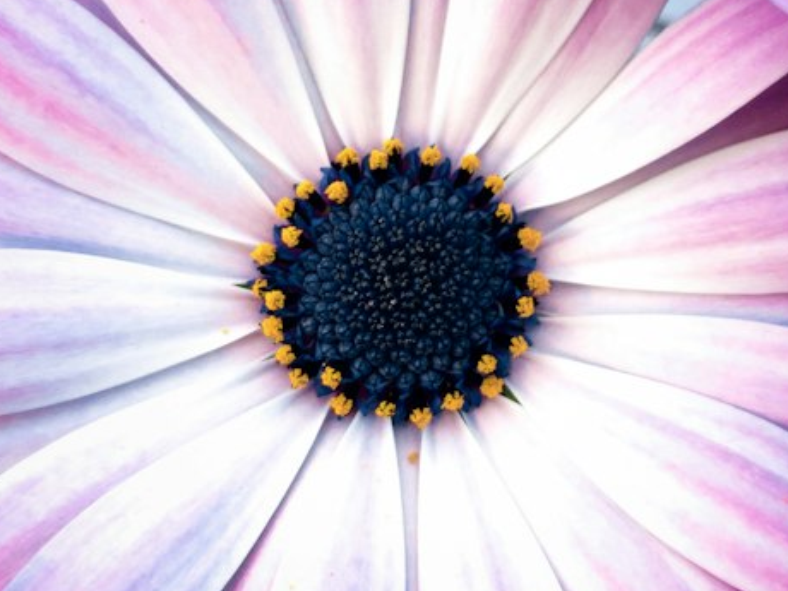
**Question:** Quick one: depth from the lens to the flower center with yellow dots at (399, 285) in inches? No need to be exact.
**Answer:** I'd estimate 5 in.

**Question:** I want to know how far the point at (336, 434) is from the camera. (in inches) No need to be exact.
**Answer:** Somewhere near 5 in.

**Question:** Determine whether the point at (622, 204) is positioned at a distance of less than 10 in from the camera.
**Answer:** yes

